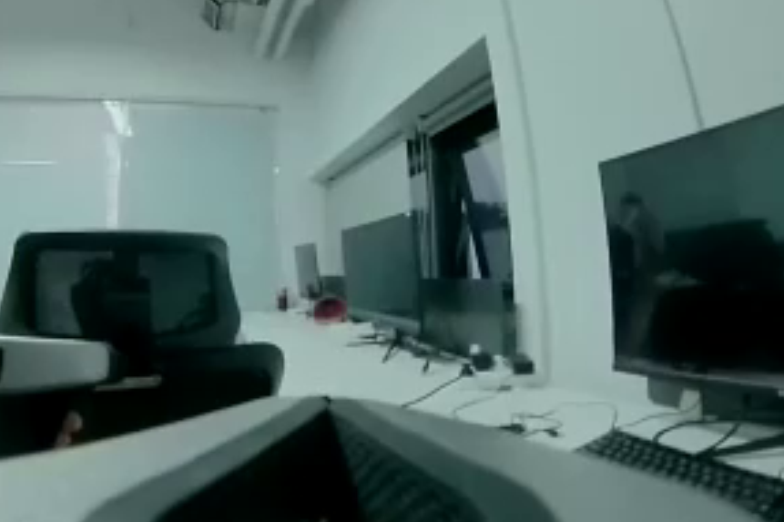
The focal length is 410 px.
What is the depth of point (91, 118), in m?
2.688
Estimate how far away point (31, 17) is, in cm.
257.8
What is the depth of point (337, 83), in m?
2.620
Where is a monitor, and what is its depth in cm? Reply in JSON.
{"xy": [378, 247], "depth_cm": 142.9}
